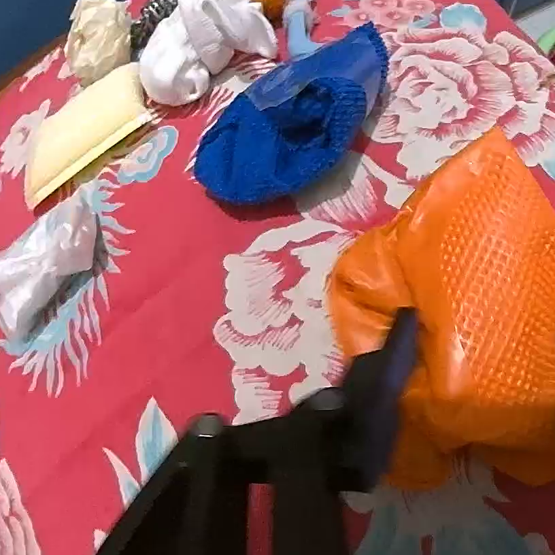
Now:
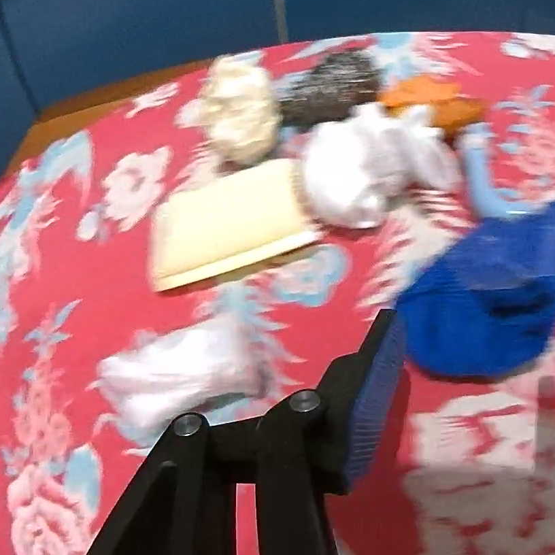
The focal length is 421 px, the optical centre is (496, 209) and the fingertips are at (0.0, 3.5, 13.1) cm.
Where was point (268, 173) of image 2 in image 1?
[112, 77]
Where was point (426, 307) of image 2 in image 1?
[224, 143]
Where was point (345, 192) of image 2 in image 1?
[167, 68]
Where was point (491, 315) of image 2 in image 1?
[285, 135]
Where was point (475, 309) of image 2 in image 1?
[266, 130]
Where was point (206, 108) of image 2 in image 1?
[71, 47]
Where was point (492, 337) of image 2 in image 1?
[281, 151]
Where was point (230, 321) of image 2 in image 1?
[72, 202]
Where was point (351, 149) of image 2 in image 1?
[175, 32]
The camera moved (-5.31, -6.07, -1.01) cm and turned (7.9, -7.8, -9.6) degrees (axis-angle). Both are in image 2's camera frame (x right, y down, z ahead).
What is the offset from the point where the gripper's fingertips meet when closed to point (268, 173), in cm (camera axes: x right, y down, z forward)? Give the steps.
Match in image 1: (112, 77)
Lens distortion: too large to triangulate
Depth by eye ≈ 19.0 cm
Right of the camera ≈ -11.6 cm
Down from the camera ≈ -1.8 cm
From the fingertips = (right, down, depth) − fingertips = (-11.6, -1.8, 19.0) − (0.0, 3.5, 13.1) = (-11.6, -5.3, 5.9) cm
Between the fingers? no
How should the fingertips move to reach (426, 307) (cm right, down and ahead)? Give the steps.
Match in image 1: (224, 143)
Lens distortion: too large to triangulate
Depth by eye ≈ 16.2 cm
Right of the camera ≈ -2.8 cm
Down from the camera ≈ 3.9 cm
From the fingertips = (right, down, depth) − fingertips = (-2.8, 3.9, 16.2) − (0.0, 3.5, 13.1) = (-2.8, 0.4, 3.1) cm
Between the fingers? no
